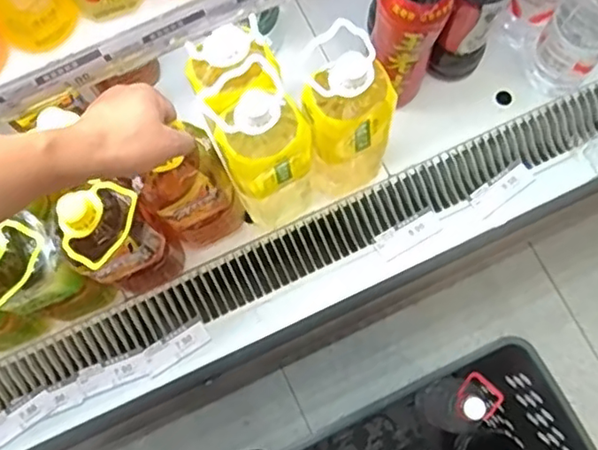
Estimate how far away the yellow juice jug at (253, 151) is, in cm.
80.2
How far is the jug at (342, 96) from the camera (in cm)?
80.7
